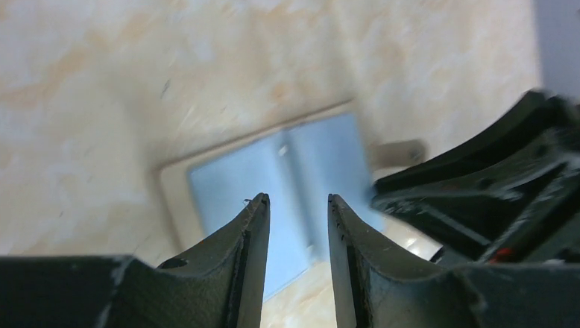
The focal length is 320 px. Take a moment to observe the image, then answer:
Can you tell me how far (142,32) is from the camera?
16.1 cm

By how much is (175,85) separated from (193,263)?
0.408ft

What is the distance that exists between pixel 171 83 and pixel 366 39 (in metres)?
0.164

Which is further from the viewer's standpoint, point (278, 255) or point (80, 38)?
point (278, 255)

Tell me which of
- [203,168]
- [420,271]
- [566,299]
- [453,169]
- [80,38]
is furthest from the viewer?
[453,169]

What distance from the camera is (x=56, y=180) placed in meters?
0.143

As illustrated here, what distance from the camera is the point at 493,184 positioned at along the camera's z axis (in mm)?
173

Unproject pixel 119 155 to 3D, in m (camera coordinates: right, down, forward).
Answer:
(-0.083, -0.004, 0.157)

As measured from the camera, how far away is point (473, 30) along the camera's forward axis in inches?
14.53

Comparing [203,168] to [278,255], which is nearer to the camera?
[203,168]

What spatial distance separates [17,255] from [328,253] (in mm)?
173

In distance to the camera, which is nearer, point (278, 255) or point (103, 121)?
point (103, 121)

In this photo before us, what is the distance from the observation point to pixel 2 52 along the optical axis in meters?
0.131

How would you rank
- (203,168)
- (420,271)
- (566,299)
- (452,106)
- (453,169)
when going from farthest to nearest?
1. (452,106)
2. (453,169)
3. (203,168)
4. (420,271)
5. (566,299)

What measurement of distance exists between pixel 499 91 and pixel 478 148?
28.7cm

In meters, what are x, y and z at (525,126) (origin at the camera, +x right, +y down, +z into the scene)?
(0.134, -0.021, 0.178)

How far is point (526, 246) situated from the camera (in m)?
0.186

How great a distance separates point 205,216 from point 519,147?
0.607ft

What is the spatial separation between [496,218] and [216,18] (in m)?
0.205

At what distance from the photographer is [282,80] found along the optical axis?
21.2cm

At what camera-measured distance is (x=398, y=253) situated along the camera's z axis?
81 millimetres

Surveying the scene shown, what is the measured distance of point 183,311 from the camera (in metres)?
0.048

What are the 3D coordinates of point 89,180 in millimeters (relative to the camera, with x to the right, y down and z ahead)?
(-93, 7, 150)
